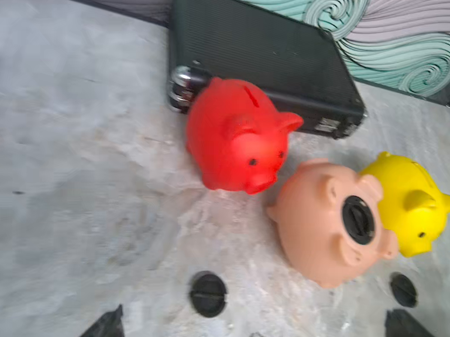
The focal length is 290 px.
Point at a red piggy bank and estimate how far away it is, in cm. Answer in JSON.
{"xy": [238, 130], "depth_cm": 27.1}
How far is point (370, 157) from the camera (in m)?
0.493
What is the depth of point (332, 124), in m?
0.439
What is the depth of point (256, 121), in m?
0.277
